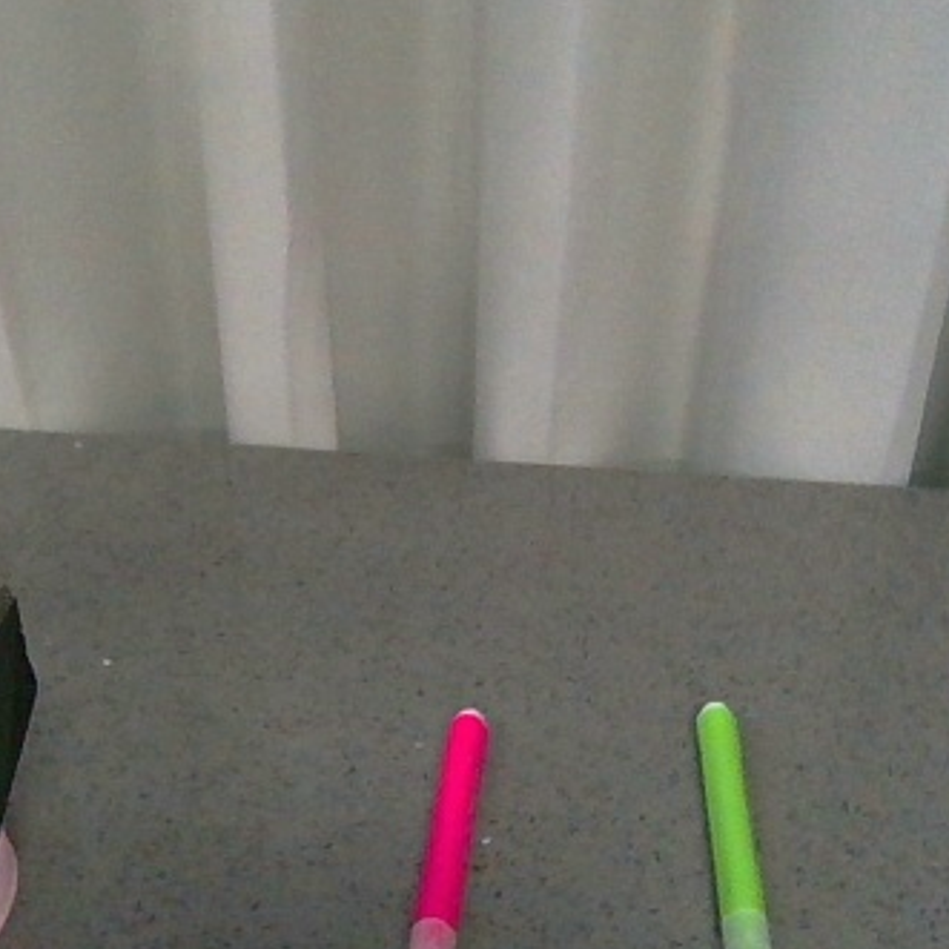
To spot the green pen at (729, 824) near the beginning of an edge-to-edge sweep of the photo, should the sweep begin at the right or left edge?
right
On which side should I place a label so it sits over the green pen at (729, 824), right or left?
right
